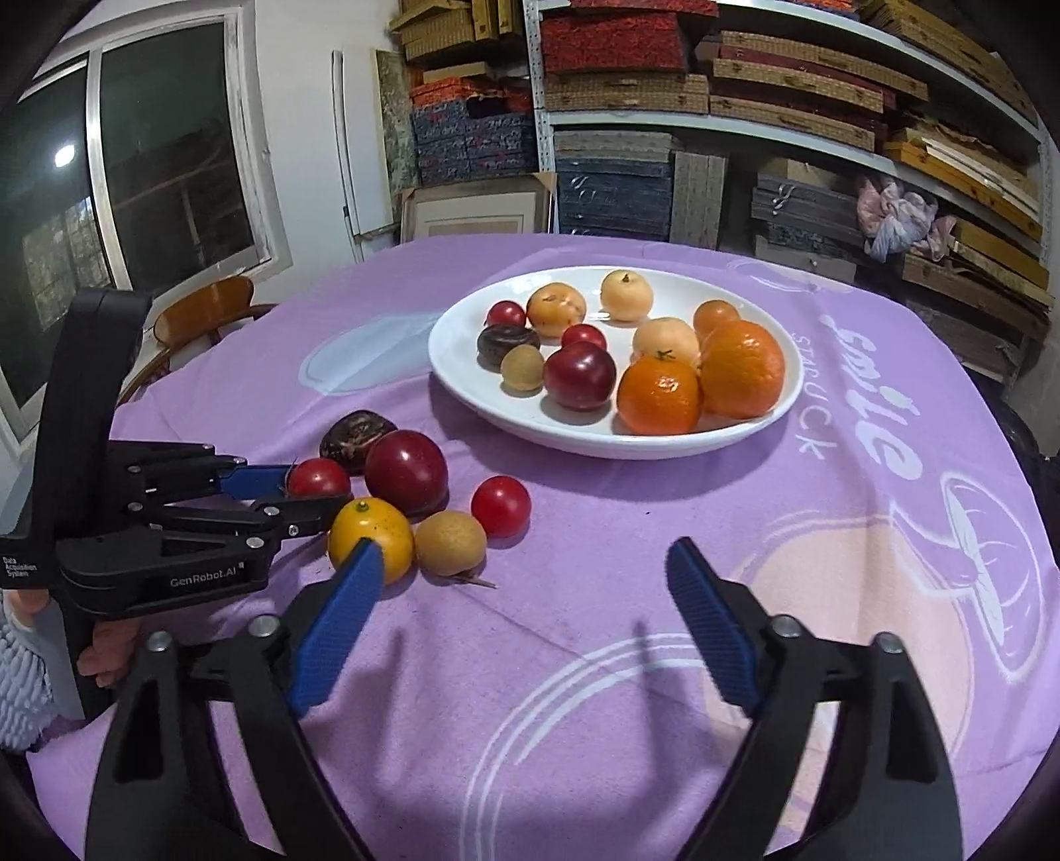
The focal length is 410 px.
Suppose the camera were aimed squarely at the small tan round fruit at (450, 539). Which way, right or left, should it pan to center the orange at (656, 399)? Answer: right
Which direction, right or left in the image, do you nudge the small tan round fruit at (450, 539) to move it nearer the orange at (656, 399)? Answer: right
